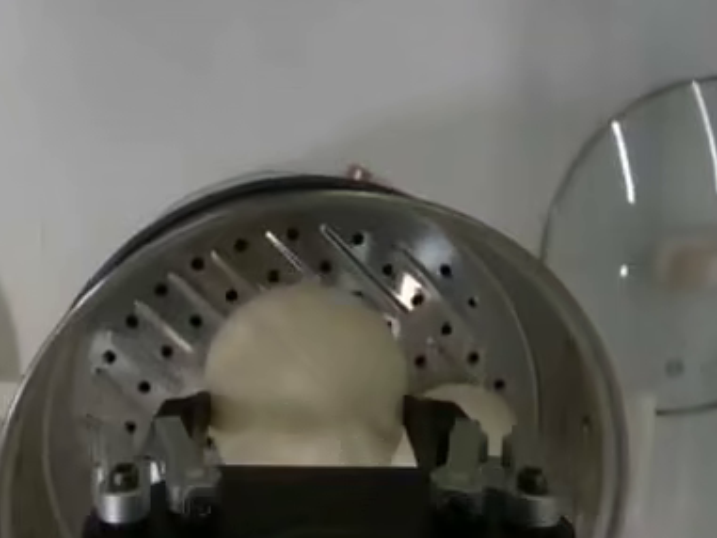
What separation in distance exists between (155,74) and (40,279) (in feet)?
0.561

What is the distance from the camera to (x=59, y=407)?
0.977 feet

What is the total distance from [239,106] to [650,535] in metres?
0.537

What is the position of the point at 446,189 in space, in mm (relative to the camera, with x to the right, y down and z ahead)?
(66, -62, 489)

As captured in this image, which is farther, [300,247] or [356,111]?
[356,111]

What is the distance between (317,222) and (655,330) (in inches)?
14.40

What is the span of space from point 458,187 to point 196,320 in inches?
9.87

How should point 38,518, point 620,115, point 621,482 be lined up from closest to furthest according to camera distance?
point 38,518 → point 621,482 → point 620,115

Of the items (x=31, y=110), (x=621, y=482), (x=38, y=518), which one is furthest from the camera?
(x=31, y=110)

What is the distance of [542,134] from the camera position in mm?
503

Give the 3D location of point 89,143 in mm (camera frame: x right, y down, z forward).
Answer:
(-192, -89, 416)

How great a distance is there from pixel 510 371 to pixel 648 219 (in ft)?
0.818

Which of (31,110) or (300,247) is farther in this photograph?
(31,110)

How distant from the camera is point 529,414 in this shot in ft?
1.220

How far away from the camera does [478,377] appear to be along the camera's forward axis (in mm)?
366

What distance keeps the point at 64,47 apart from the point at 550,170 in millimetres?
376

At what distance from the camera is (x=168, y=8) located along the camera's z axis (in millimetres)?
413

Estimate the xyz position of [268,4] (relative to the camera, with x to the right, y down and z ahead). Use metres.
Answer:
(-0.065, -0.188, 0.430)

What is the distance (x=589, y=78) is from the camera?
50.3 cm

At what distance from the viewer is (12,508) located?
0.245 m

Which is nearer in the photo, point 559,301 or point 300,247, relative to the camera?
point 559,301

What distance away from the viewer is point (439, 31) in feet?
1.528

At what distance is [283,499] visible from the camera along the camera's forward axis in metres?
0.152
